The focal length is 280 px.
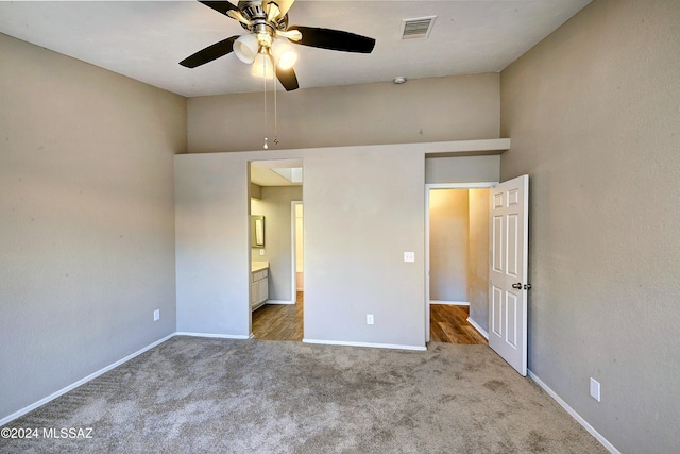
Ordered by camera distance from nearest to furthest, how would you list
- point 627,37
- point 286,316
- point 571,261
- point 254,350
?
1. point 627,37
2. point 571,261
3. point 254,350
4. point 286,316

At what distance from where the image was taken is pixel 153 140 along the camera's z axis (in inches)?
137

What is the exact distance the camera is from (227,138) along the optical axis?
3971 mm

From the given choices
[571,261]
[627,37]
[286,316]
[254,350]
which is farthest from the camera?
[286,316]

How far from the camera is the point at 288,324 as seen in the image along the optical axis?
431cm

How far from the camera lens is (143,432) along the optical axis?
2053mm

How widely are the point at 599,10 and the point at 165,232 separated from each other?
4731 millimetres

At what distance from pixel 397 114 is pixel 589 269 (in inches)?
102

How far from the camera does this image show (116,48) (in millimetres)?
2639

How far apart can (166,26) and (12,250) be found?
2.22 m

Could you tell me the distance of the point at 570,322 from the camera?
7.47ft

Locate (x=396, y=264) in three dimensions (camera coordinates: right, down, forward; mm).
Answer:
(679, 444, 3348)

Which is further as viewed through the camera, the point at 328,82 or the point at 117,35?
the point at 328,82

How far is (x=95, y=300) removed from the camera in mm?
2828

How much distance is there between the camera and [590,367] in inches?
81.5

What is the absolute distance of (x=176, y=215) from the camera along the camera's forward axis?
3.79m

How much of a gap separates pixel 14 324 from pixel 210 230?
6.14 ft

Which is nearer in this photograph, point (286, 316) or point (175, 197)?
point (175, 197)

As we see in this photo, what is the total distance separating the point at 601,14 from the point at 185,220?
4.56 metres

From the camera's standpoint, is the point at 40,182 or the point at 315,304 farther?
the point at 315,304

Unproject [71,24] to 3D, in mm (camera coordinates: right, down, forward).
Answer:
(-2176, -1637, 2273)

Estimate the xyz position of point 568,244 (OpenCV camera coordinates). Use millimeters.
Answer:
(1867, 139, 2285)

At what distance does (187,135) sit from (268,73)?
1864 millimetres
